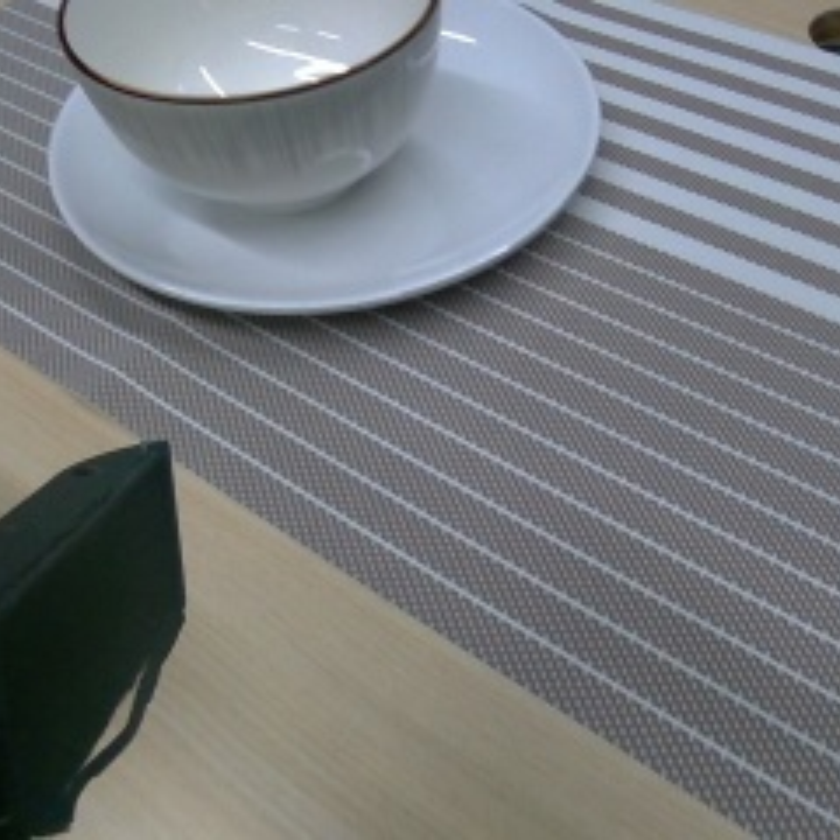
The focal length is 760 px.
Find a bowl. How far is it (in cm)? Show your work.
Pixel: (253, 96)
Opposite edges: (96, 105), (418, 105)
Size in pixels = 418 − 96 = 322 px
Real size ≈ 9.2 cm
Distance = focal length × real size ÷ size in pixels = 760 × 9.2 ÷ 322 = 21.7 cm
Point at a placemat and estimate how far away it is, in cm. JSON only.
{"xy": [554, 446], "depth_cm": 21.9}
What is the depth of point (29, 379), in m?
0.24
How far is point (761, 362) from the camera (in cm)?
23.4
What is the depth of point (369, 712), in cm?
18.0
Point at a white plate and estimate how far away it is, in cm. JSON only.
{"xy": [488, 169], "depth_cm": 27.7}
